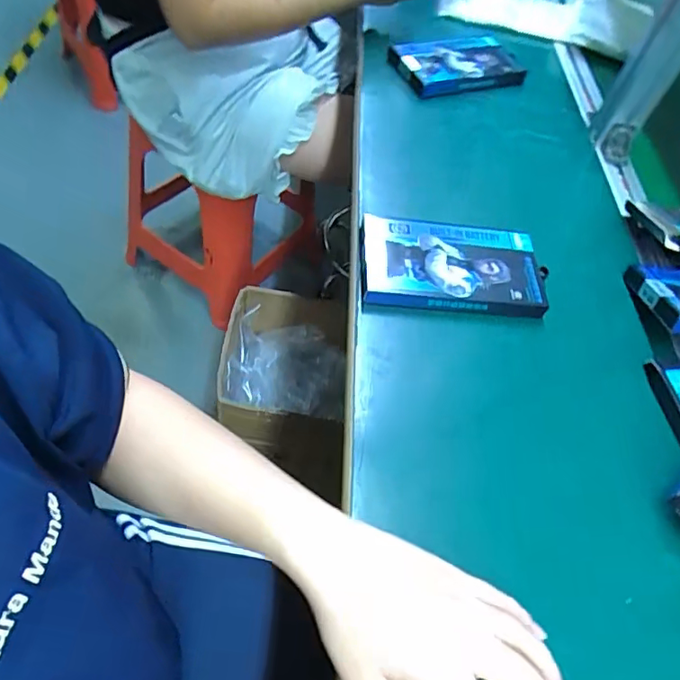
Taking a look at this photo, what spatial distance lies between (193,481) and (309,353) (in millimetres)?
626

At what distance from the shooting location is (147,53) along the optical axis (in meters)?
0.815

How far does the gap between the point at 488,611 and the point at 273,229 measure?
48.79 inches

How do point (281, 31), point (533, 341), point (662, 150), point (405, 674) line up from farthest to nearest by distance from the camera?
point (281, 31)
point (662, 150)
point (533, 341)
point (405, 674)

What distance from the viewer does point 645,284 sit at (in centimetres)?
48.3

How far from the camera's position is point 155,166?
121.0cm

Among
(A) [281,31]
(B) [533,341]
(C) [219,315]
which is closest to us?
(B) [533,341]

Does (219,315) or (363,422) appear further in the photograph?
(219,315)

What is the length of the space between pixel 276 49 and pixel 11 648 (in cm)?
79.7

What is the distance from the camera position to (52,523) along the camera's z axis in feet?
0.776

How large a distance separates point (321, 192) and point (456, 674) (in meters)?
1.218

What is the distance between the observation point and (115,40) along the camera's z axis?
0.864 meters

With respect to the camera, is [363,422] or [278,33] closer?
[363,422]

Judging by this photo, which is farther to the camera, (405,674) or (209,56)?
(209,56)

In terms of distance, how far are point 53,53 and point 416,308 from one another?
2.415 m

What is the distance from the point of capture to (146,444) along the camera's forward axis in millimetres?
349

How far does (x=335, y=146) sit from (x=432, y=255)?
0.611 metres

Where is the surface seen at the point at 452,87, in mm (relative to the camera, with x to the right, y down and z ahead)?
(147, -329, 686)

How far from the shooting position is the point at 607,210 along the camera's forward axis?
611 millimetres

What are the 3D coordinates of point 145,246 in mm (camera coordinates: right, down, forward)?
(-466, -223, 1259)

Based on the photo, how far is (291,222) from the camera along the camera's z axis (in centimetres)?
142.6

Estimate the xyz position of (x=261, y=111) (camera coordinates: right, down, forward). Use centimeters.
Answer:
(-12.9, -37.4, 86.1)

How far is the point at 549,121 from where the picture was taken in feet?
2.174
